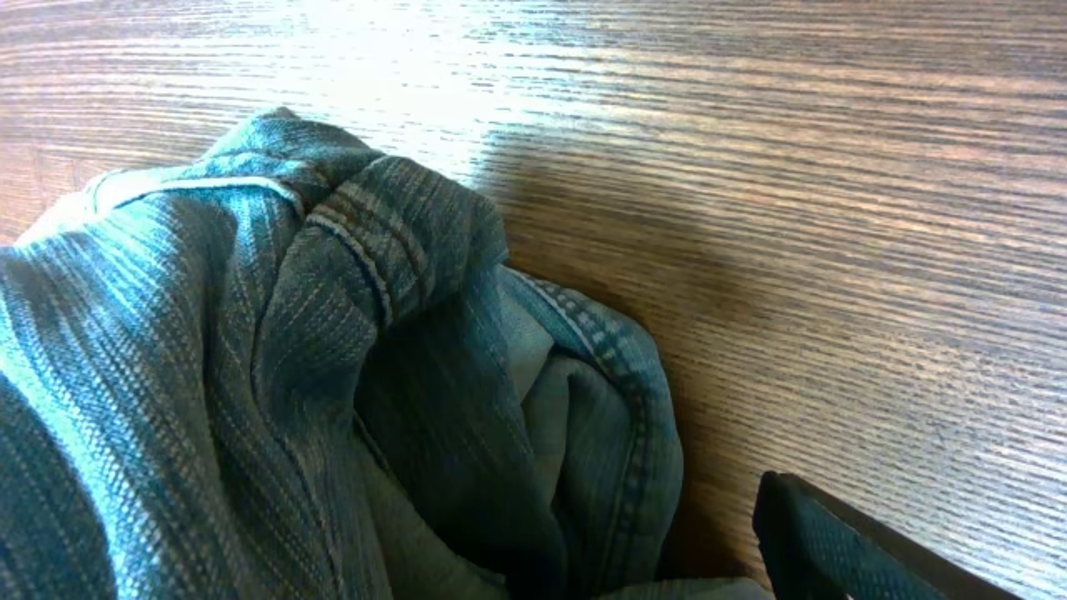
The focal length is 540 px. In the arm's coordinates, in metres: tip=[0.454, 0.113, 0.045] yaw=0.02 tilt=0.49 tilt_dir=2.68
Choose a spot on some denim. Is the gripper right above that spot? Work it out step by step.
Denim: pixel (327, 414)
Spot straight below the gripper: (597, 414)
Error right in the image: about -0.020 m
Error up in the image: about 0.021 m
Image right, in the arm's axes = (cos(yaw), sin(yaw)) = (cos(0.02), sin(0.02)) = (1.000, 0.020)
Image up, in the arm's axes = (-sin(yaw), cos(yaw)) = (-0.020, 1.000)
Move = error right * image right + error up * image up = -0.020 * (1.000, 0.020) + 0.021 * (-0.020, 1.000) = (-0.020, 0.021) m
Goal = tip + move = (0.454, 0.113) + (-0.020, 0.021) = (0.434, 0.134) m
Length of the move = sqrt((-0.020)^2 + 0.021^2) = 0.029 m
Lined up (within 0.02 m)? 0.029 >= 0.02, so no
